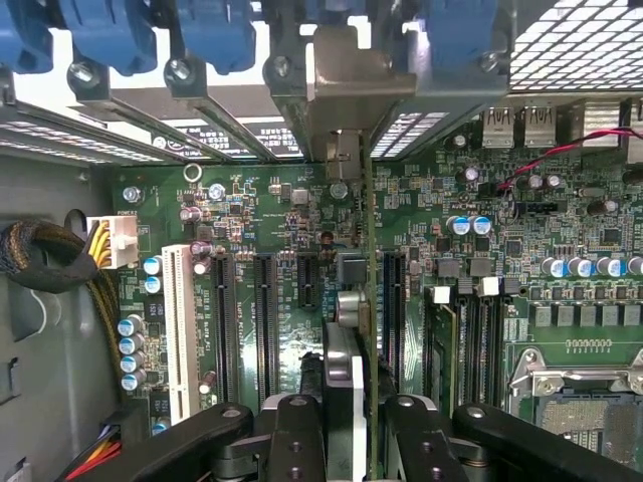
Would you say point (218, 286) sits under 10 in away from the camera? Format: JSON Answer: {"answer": true}
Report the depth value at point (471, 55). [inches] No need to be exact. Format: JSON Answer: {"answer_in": 3}
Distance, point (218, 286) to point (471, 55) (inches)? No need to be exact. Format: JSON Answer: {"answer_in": 6}
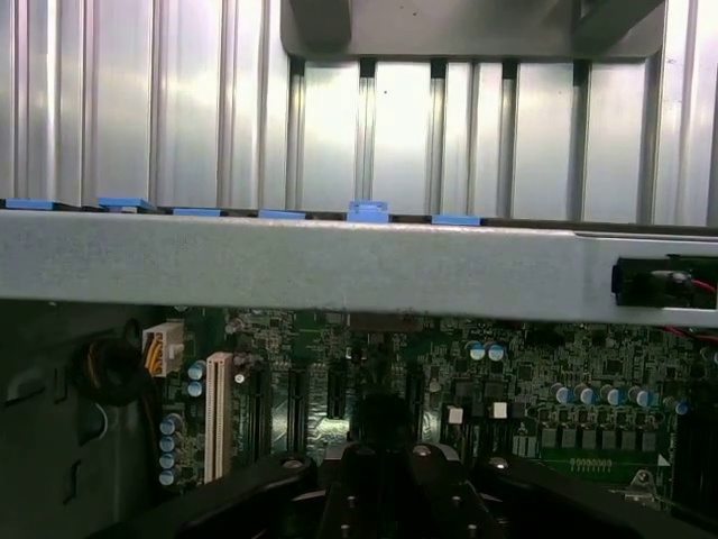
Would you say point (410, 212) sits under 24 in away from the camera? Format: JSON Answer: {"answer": true}
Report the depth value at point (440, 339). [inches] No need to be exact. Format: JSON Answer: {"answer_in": 9}
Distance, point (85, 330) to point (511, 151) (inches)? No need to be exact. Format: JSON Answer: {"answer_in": 9}
